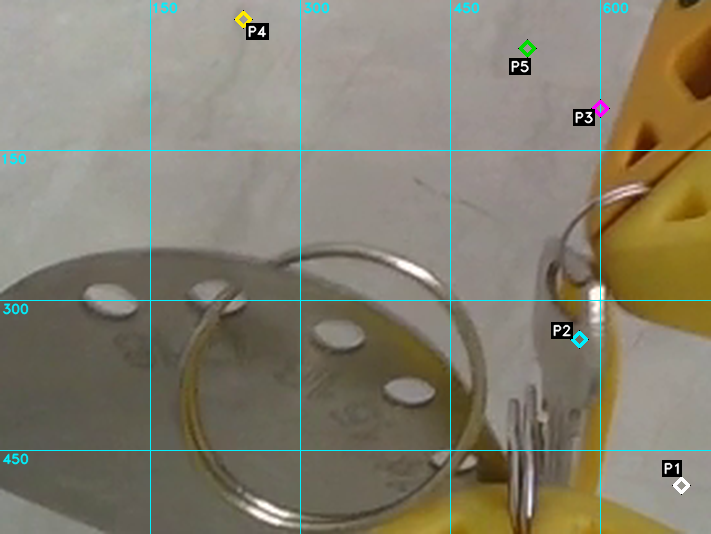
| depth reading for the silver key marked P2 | 5 inches |
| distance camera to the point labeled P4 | 19 inches |
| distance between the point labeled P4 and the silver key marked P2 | 15 inches |
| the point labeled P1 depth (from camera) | 13 inches |
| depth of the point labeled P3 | 18 inches |
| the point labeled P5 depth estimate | 19 inches |
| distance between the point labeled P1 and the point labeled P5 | 9 inches |
